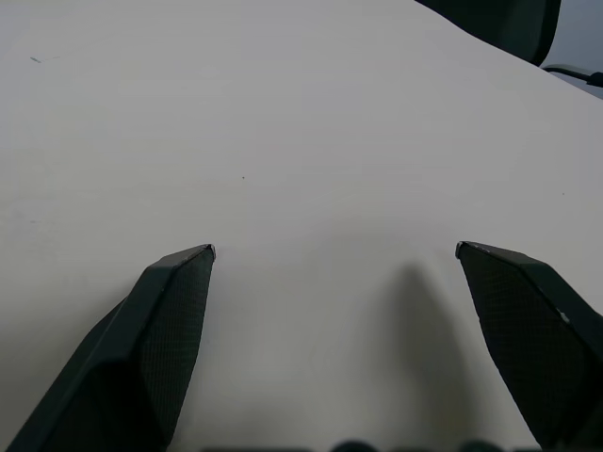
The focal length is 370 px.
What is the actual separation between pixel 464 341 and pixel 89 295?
0.336 ft

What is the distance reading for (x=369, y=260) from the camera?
11.6cm

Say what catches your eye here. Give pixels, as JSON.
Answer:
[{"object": "dark chair", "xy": [509, 20]}]

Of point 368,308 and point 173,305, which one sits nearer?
point 173,305

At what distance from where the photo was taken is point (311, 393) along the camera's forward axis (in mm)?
88

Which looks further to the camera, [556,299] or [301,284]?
[301,284]

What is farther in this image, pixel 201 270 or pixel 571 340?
pixel 201 270

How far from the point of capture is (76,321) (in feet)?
0.306

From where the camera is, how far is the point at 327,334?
0.323 ft

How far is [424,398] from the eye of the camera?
0.090 metres

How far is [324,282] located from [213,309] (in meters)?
0.032

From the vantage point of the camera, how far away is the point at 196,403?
8.3cm

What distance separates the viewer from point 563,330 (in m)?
0.063

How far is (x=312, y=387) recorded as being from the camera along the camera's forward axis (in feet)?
0.293

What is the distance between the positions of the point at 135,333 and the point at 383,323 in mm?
67

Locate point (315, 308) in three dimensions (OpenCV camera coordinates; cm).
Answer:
(0.5, 2.3, 10.3)

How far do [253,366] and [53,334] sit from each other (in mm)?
50

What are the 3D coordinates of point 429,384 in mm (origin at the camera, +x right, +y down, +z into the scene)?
(33, 40, 92)
